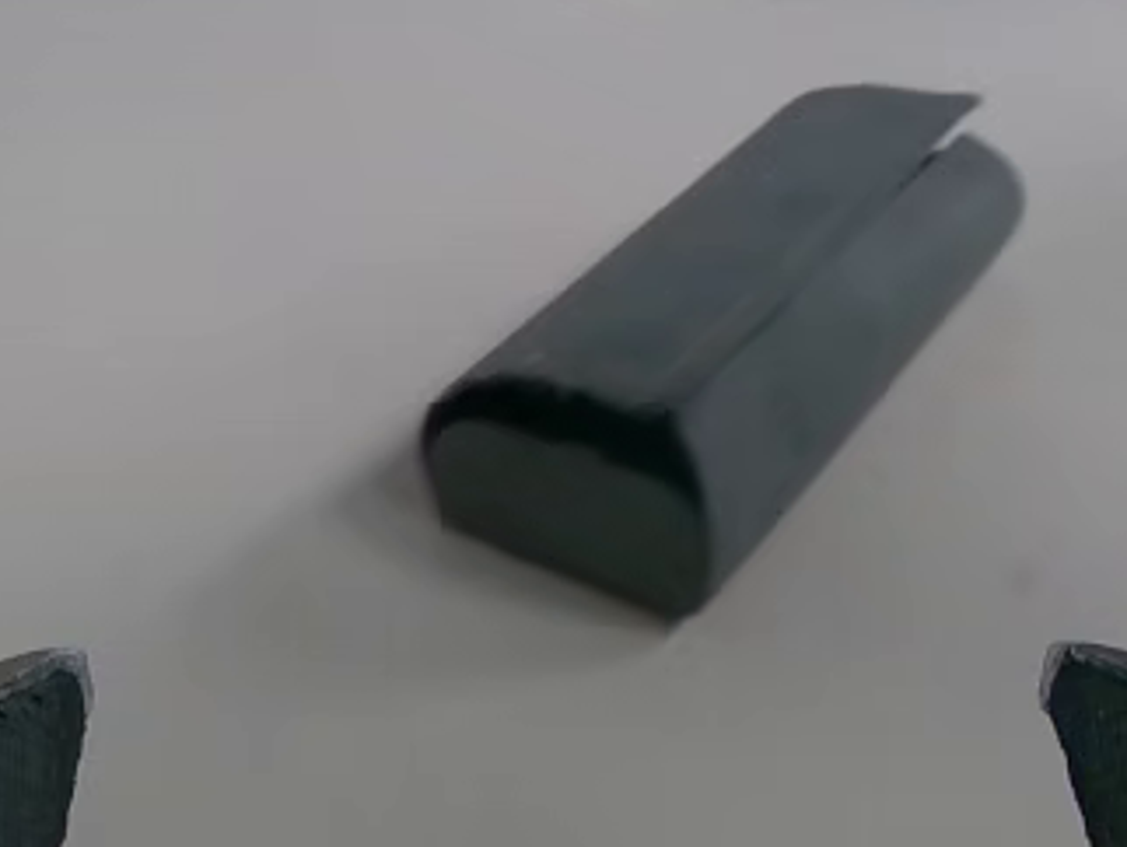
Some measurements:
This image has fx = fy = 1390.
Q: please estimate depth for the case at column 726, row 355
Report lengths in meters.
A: 0.233 m
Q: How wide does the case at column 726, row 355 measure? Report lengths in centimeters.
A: 5.8 cm
